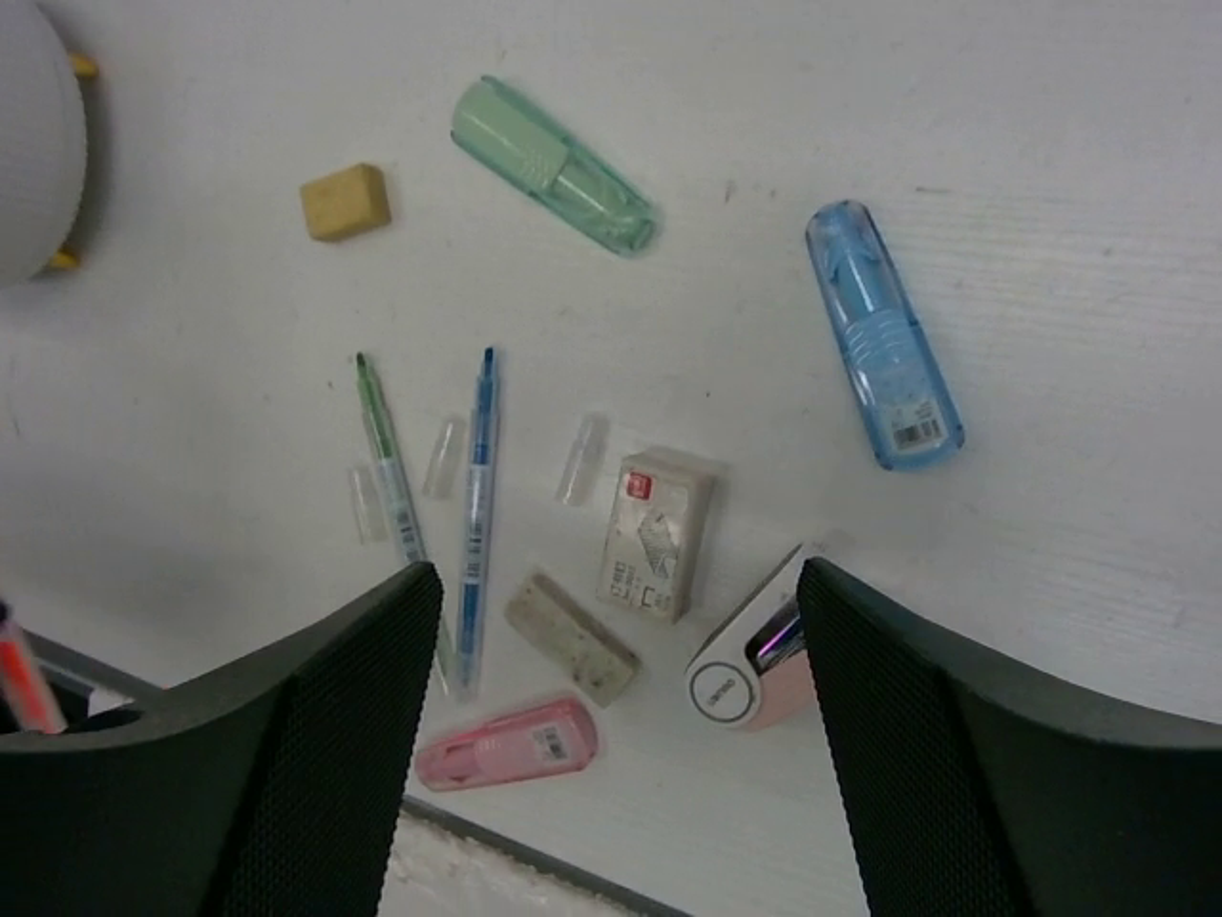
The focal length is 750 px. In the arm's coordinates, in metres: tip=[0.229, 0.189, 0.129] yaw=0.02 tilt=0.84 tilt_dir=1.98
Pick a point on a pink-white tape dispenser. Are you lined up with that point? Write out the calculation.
Pink-white tape dispenser: pixel (749, 665)
Where the gripper would land if it went straight down: (758, 485)
Gap right in the picture ≈ 0.005 m
Gap up in the picture ≈ -0.055 m
Picture right, in the arm's axes = (cos(yaw), sin(yaw)) = (cos(0.02), sin(0.02)) = (1.000, 0.020)
Picture up, in the arm's axes = (-sin(yaw), cos(yaw)) = (-0.020, 1.000)
Move = gap right × picture right + gap up × picture up = 0.005 × (1.000, 0.020) + (-0.055) × (-0.020, 1.000) = (0.006, -0.055) m
New position = tip + move = (0.229, 0.189) + (0.006, -0.055) = (0.235, 0.134) m
Length of the move = √(0.006² + (-0.055)²) = 0.055 m
Lined up (within 0.02 m)? 0.055 ≥ 0.02, so no
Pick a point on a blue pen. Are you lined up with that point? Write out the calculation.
Blue pen: pixel (476, 507)
Where the gripper would land if it went straight down: (758, 485)
Gap right in the picture ≈ -0.109 m
Gap up in the picture ≈ -0.014 m
Picture right, in the arm's axes = (cos(yaw), sin(yaw)) = (cos(0.02), sin(0.02)) = (1.000, 0.020)
Picture up, in the arm's axes = (-sin(yaw), cos(yaw)) = (-0.020, 1.000)
Move = gap right × picture right + gap up × picture up = -0.109 × (1.000, 0.020) + (-0.014) × (-0.020, 1.000) = (-0.109, -0.016) m
New position = tip + move = (0.229, 0.189) + (-0.109, -0.016) = (0.120, 0.173) m
Length of the move = √((-0.109)² + (-0.016)²) = 0.110 m
Lined up (within 0.02 m)? 0.110 ≥ 0.02, so no
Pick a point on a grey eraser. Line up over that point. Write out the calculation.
Grey eraser: pixel (571, 639)
Where the gripper would land if it went straight down: (758, 485)
Gap right in the picture ≈ -0.066 m
Gap up in the picture ≈ -0.061 m
Picture right, in the arm's axes = (cos(yaw), sin(yaw)) = (cos(0.02), sin(0.02)) = (1.000, 0.020)
Picture up, in the arm's axes = (-sin(yaw), cos(yaw)) = (-0.020, 1.000)
Move = gap right × picture right + gap up × picture up = -0.066 × (1.000, 0.020) + (-0.061) × (-0.020, 1.000) = (-0.065, -0.062) m
New position = tip + move = (0.229, 0.189) + (-0.065, -0.062) = (0.164, 0.127) m
Length of the move = √((-0.065)² + (-0.062)²) = 0.090 m
Lined up before moving (within 0.02 m)? 0.090 ≥ 0.02, so no
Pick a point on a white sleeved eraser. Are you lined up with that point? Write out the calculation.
White sleeved eraser: pixel (655, 535)
Where the gripper would land if it went straight down: (758, 485)
Gap right in the picture ≈ -0.030 m
Gap up in the picture ≈ -0.017 m
Picture right, in the arm's axes = (cos(yaw), sin(yaw)) = (cos(0.02), sin(0.02)) = (1.000, 0.020)
Picture up, in the arm's axes = (-sin(yaw), cos(yaw)) = (-0.020, 1.000)
Move = gap right × picture right + gap up × picture up = -0.030 × (1.000, 0.020) + (-0.017) × (-0.020, 1.000) = (-0.030, -0.018) m
New position = tip + move = (0.229, 0.189) + (-0.030, -0.018) = (0.199, 0.171) m
Length of the move = √((-0.030)² + (-0.018)²) = 0.035 m
Lined up (within 0.02 m)? 0.035 ≥ 0.02, so no
